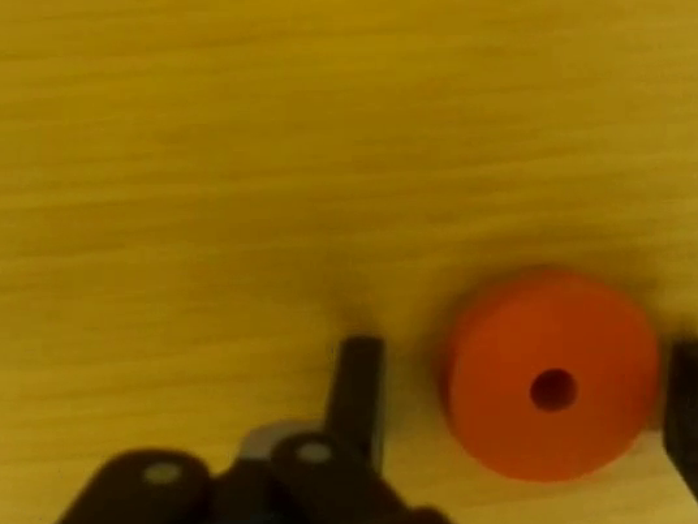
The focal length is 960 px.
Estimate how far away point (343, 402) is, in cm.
13.9
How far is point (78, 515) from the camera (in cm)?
10.8
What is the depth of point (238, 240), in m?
0.157
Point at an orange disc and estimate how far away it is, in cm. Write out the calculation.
Location: (554, 348)
Edge pixels: (443, 375), (658, 375)
Span in pixels = 658 - 443 = 215 px
Real span: about 3.6 cm
Distance = focal length * real span / span in pixels = 960 * 3.6 / 215 = 16.1 cm
